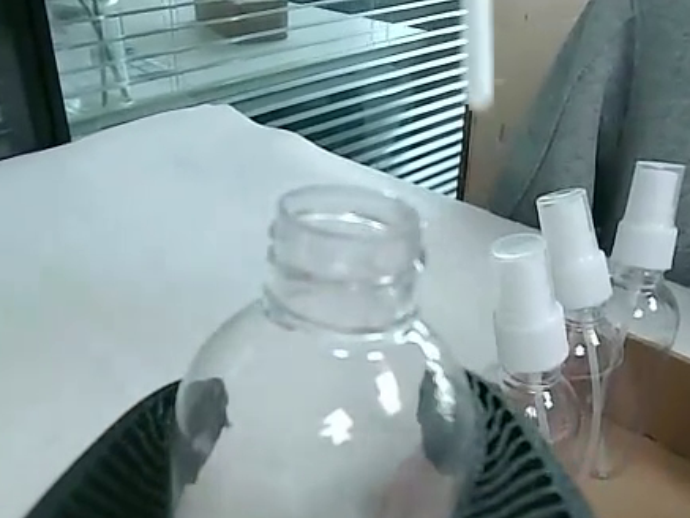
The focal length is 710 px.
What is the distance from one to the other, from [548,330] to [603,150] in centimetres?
34.4

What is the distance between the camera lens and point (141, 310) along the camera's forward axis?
0.468 m

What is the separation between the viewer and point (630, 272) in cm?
29.3

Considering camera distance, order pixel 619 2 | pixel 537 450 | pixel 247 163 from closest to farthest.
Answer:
pixel 537 450
pixel 619 2
pixel 247 163

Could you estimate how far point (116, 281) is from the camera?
50.0 cm

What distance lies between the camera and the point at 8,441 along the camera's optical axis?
1.165ft

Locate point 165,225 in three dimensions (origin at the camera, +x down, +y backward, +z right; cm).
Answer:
(-2.8, -58.1, -14.7)

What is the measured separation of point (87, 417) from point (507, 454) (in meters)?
0.317

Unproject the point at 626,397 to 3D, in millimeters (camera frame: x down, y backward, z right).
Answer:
(63, -323, 128)

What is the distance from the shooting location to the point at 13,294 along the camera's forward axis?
0.480 meters

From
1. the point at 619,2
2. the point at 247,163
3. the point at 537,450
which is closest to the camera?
the point at 537,450

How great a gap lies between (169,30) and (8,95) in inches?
8.25

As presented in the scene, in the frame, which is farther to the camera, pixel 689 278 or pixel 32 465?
pixel 689 278

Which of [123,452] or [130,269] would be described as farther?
[130,269]

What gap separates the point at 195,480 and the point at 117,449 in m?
0.012

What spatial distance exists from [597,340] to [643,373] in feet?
0.179

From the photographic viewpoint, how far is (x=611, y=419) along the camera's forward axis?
1.058 feet

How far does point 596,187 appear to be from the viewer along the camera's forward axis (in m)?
0.559

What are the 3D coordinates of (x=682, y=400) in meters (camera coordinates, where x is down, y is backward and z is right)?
(0.067, -0.336, 0.159)

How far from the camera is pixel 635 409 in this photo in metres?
0.333

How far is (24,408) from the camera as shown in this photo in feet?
1.238

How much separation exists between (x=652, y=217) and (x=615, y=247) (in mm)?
19

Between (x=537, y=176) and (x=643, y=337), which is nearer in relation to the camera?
(x=643, y=337)
